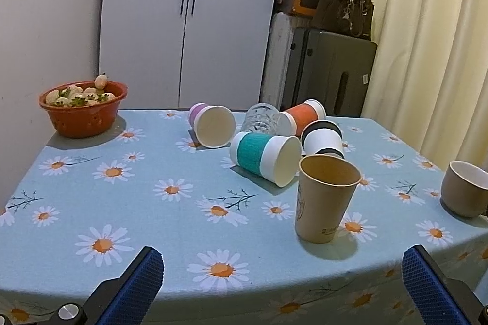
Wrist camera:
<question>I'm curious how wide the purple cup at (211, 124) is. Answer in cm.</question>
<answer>The real width of the purple cup at (211, 124) is roughly 8.1 cm.</answer>
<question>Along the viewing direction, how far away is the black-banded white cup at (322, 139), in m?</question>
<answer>The black-banded white cup at (322, 139) has a depth from the camera of 0.484 m.</answer>
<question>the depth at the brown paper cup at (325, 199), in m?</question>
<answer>The distance from the camera to the brown paper cup at (325, 199) is 0.309 m.</answer>
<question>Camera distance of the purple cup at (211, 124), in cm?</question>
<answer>The purple cup at (211, 124) lies at roughly 50.1 cm from the camera.</answer>
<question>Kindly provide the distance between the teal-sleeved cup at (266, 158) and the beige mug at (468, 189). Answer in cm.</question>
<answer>A string stretched from the teal-sleeved cup at (266, 158) to the beige mug at (468, 189) would measure 32.0 cm.</answer>
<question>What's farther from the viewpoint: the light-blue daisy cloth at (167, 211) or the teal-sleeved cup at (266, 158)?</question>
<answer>In terms of distance to the camera, between the light-blue daisy cloth at (167, 211) and the teal-sleeved cup at (266, 158) the larger belongs to the teal-sleeved cup.</answer>
